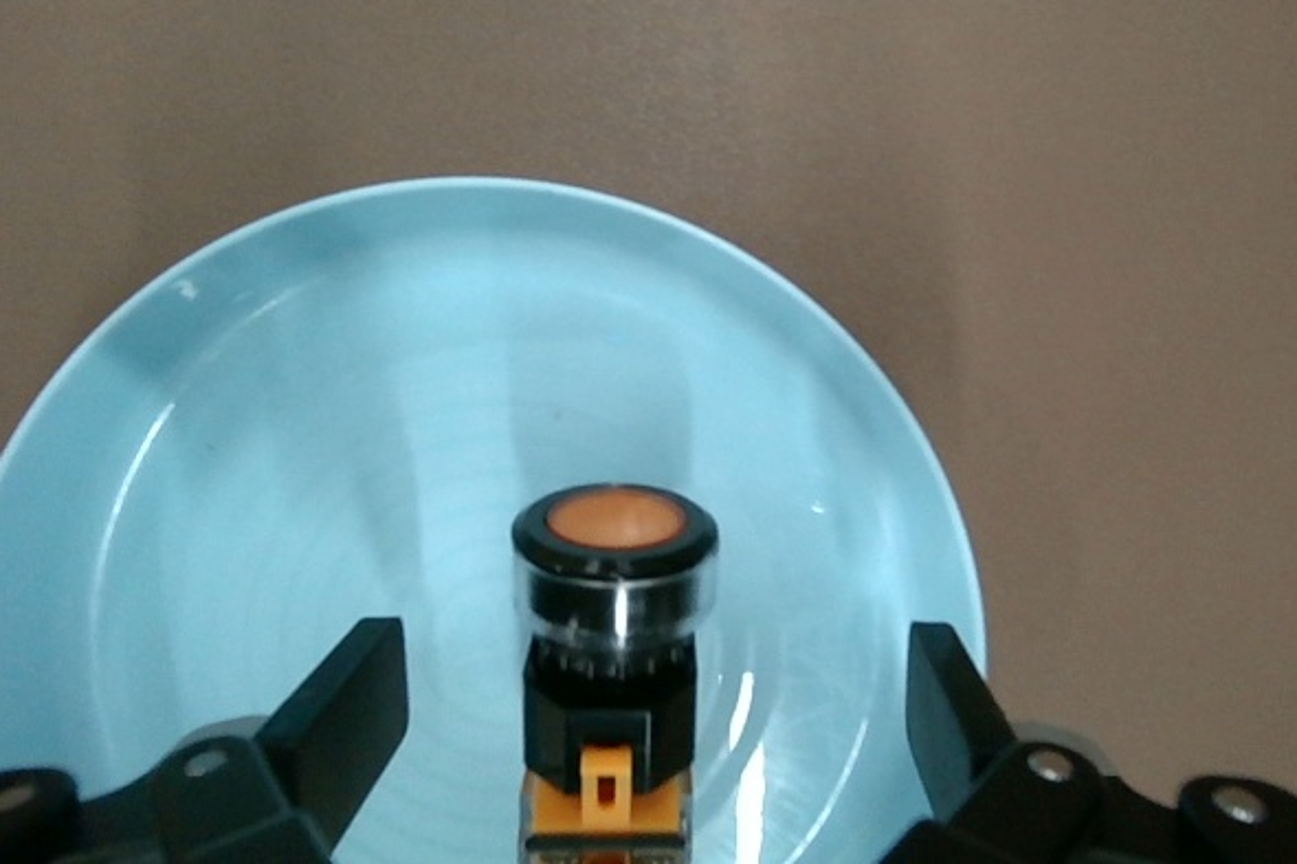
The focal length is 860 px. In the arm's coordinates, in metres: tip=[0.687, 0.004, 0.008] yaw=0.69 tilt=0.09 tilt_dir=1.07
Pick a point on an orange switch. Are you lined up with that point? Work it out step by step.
Orange switch: at (616, 627)
Going straight down, the gripper lands at: (656, 668)
Gap right in the picture ~ -0.006 m
Gap up in the picture ~ 0.021 m
Picture right, in the arm's axes = (cos(yaw), sin(yaw)) = (cos(0.69), sin(0.69)) = (0.771, 0.637)
Picture up, in the arm's axes = (-sin(yaw), cos(yaw)) = (-0.637, 0.771)
Move = gap right * picture right + gap up * picture up = -0.006 * (0.771, 0.637) + 0.021 * (-0.637, 0.771) = (-0.018, 0.012) m
Target = tip + move = (0.687, 0.004) + (-0.018, 0.012) = (0.669, 0.016) m
Length of the move = sqrt((-0.018)**2 + 0.012**2) = 0.022 m
Lined up (within 0.02 m)? 0.022 >= 0.02, so no
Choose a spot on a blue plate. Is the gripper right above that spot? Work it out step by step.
Blue plate: at (330, 381)
Going straight down, the gripper lands at: (656, 668)
Gap right in the picture ~ -0.061 m
Gap up in the picture ~ 0.057 m
Picture right, in the arm's axes = (cos(yaw), sin(yaw)) = (cos(0.69), sin(0.69)) = (0.771, 0.637)
Picture up, in the arm's axes = (-sin(yaw), cos(yaw)) = (-0.637, 0.771)
Move = gap right * picture right + gap up * picture up = -0.061 * (0.771, 0.637) + 0.057 * (-0.637, 0.771) = (-0.083, 0.005) m
Target = tip + move = (0.687, 0.004) + (-0.083, 0.005) = (0.604, 0.009) m
Length of the move = sqrt((-0.083)**2 + 0.005**2) = 0.083 m
Lined up (within 0.02 m)? 0.083 >= 0.02, so no
